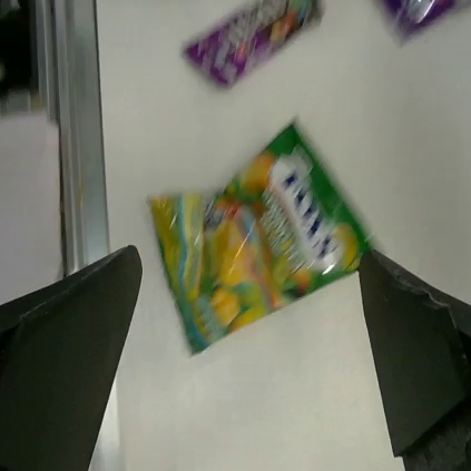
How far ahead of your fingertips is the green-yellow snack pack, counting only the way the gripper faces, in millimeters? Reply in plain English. I'd say 113 millimeters.
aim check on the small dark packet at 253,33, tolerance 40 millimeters No
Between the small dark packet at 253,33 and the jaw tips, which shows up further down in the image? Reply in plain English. The jaw tips are further down in the image.
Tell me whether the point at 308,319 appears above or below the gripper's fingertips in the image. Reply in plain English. The point at 308,319 appears below the gripper's fingertips in the image.
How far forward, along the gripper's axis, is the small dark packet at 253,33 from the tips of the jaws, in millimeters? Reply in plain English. Close to 313 millimeters.
